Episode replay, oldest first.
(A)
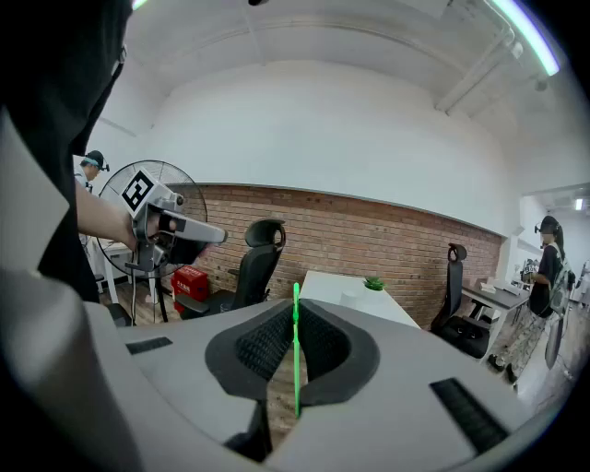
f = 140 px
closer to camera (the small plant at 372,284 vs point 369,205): The small plant at 372,284
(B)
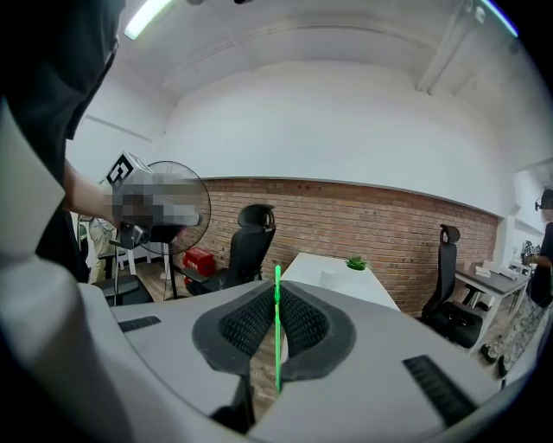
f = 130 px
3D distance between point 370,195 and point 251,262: 120cm
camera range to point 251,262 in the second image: 97cm
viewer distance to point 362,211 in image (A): 118cm
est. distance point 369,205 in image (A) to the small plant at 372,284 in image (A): 75cm
